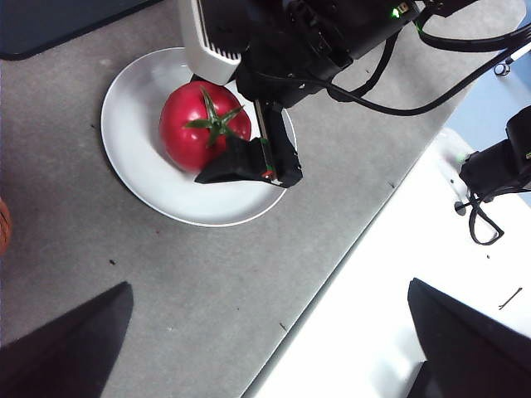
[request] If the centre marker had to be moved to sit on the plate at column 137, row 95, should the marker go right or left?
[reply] Left
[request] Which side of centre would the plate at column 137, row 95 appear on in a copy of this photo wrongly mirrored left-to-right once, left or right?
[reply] Right
